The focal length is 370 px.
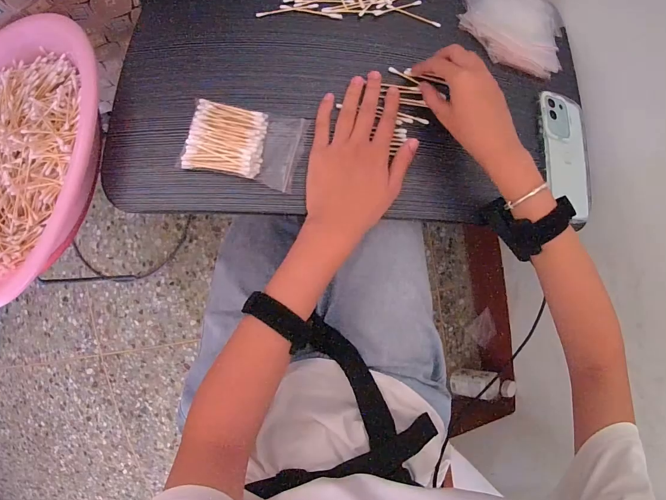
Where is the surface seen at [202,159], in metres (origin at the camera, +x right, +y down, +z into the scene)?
(-0.121, -0.083, 0.316)

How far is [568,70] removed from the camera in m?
0.40

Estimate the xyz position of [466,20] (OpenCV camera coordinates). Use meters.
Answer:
(0.157, -0.285, 0.364)

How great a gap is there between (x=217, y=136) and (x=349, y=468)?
0.34m

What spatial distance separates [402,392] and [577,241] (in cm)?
24.9

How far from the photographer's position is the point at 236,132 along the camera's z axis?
31.8 centimetres

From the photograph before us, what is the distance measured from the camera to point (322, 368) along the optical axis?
391 millimetres

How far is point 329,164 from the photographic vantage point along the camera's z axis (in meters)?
0.33

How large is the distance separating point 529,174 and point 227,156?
0.891ft

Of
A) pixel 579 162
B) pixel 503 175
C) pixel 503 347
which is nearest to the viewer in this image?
pixel 503 175

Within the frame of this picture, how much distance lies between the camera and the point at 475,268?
852 mm

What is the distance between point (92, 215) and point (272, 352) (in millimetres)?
748

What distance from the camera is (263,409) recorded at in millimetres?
291

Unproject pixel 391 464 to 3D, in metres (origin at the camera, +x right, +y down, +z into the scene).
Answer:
(0.055, 0.217, 0.322)

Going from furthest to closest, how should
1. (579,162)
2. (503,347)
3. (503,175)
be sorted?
(503,347), (579,162), (503,175)

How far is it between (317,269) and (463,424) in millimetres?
621

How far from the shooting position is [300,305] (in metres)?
0.31

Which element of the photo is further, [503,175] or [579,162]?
[579,162]

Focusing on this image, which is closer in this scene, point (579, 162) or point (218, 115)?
point (218, 115)

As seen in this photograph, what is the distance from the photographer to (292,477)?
0.32 metres

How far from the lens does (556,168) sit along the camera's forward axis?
0.38 m

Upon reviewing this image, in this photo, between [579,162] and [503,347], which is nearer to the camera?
[579,162]

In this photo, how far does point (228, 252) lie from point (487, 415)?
646 mm
